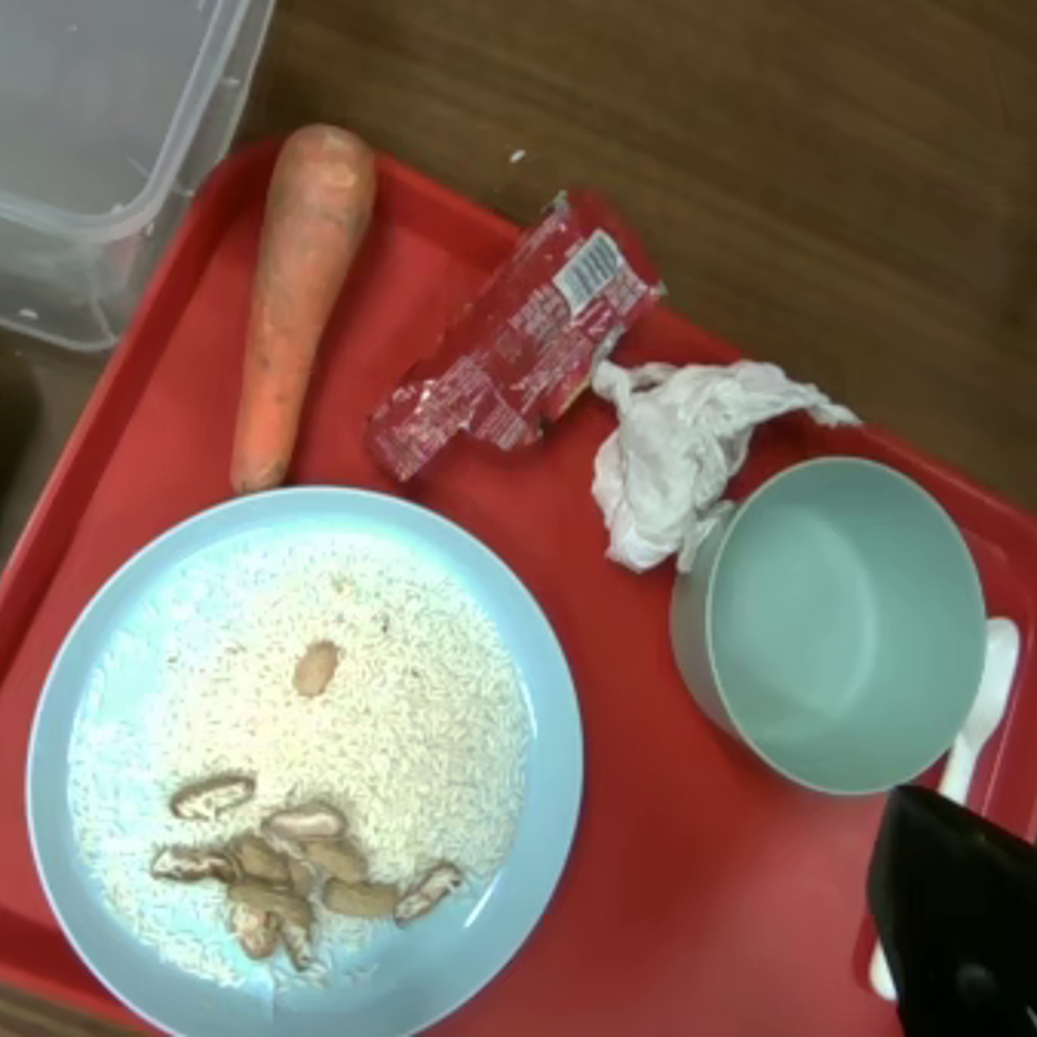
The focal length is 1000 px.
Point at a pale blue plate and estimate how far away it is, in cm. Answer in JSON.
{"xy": [440, 958], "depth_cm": 34.0}
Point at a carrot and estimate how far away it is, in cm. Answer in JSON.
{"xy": [323, 173], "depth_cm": 33.0}
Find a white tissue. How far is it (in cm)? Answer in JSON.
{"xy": [691, 409], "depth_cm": 36.5}
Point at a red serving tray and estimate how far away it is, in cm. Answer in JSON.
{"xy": [707, 931], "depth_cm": 37.7}
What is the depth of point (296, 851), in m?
0.331
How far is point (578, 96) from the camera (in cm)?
41.0
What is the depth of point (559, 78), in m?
0.409
